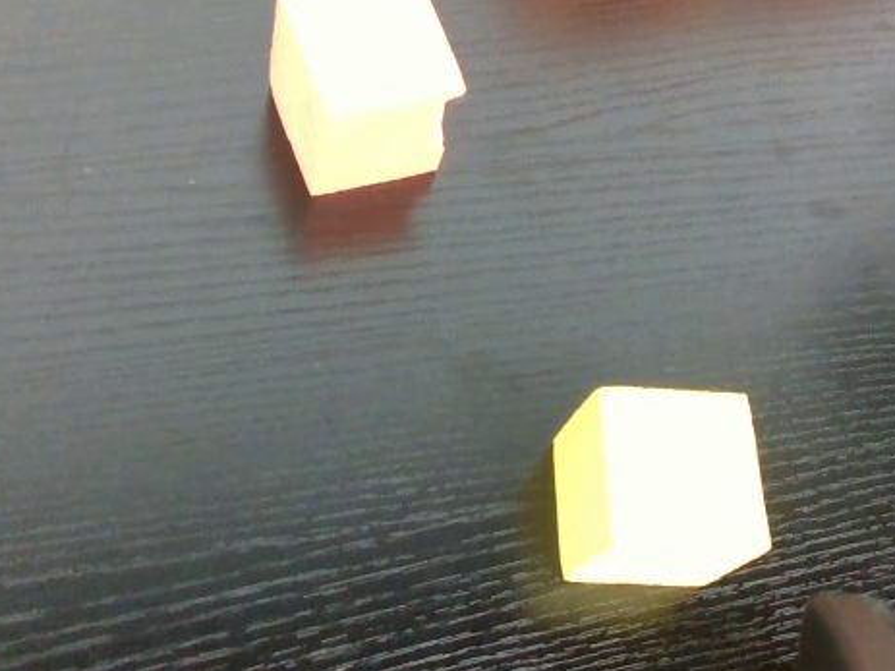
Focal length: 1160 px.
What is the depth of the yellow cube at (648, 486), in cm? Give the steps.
Real size: about 4.9 cm
Endpoints: (555, 486), (760, 486)
Apparent size = 760 - 555 = 205 px
Depth = focal length * real size / apparent size = 1160 * 4.9 / 205 = 27.7 cm
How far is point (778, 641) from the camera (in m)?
0.286
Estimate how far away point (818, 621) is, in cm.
10.8
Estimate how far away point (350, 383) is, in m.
0.293
